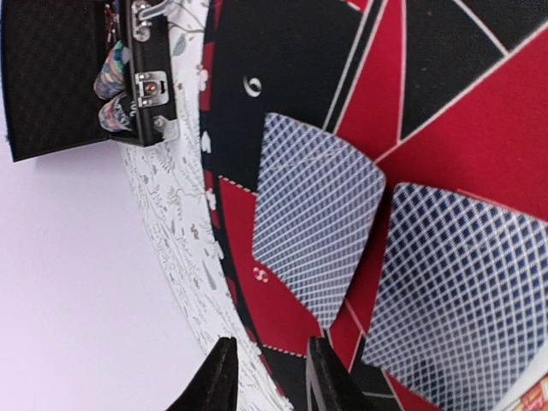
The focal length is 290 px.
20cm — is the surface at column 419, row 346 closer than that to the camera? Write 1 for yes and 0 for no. 1
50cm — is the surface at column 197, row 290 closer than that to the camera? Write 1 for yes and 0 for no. 1
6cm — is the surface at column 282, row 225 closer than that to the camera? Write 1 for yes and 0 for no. 0
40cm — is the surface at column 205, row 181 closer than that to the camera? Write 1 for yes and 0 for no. 1
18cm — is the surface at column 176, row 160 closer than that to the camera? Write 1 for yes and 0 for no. 0
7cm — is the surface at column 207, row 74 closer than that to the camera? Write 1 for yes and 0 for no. 0
